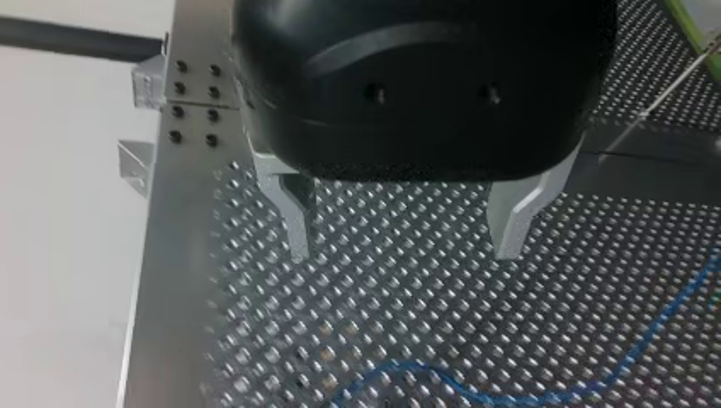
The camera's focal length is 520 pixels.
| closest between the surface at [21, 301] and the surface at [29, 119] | surface at [21, 301] |
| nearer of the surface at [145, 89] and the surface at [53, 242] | surface at [53, 242] |
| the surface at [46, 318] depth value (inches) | 13.8 |
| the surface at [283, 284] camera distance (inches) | 15.5 |
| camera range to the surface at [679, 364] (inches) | 18.4 |
